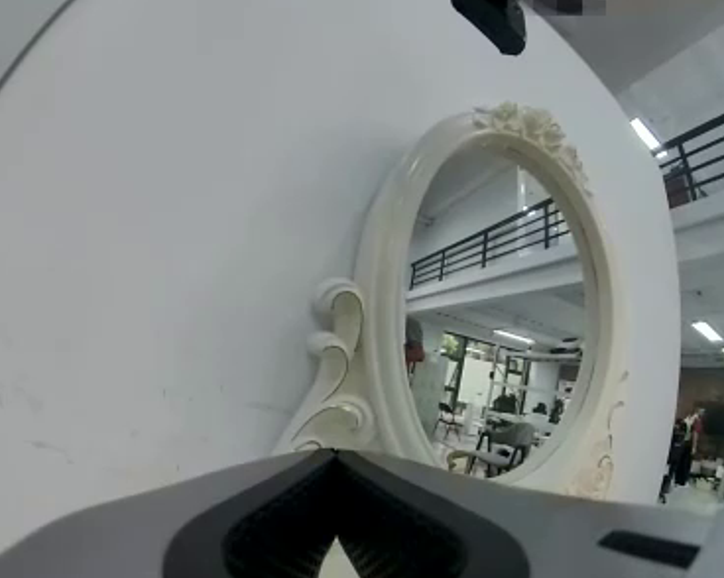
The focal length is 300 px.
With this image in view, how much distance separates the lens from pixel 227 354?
1.068 feet

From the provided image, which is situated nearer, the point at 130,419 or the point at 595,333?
the point at 130,419

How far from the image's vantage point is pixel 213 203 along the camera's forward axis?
34.4cm

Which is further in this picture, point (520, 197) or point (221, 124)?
point (520, 197)

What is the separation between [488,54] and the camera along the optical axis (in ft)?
1.83

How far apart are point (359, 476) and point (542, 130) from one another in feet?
2.05

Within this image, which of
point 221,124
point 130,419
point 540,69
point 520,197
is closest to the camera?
point 130,419

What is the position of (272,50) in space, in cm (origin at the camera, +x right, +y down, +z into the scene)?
(-13.7, -39.3, 40.2)

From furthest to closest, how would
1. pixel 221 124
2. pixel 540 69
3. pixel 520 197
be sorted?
1. pixel 540 69
2. pixel 520 197
3. pixel 221 124

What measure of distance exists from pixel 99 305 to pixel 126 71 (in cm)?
37.6

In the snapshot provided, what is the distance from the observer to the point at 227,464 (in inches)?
12.06

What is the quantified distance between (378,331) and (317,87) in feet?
1.24

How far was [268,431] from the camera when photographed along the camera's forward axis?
0.33 meters

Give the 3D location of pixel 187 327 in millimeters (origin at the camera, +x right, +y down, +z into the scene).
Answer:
(-206, 44, 316)

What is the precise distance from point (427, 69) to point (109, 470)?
798mm

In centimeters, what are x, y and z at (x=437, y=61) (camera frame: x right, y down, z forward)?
(15.0, -43.4, 49.3)

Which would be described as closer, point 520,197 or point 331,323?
point 331,323

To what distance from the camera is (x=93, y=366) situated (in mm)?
274

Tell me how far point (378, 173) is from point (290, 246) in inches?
6.48

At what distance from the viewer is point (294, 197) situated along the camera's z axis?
0.37m

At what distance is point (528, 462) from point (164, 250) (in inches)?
25.05

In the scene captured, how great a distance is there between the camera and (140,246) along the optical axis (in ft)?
1.02

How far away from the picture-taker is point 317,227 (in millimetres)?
377
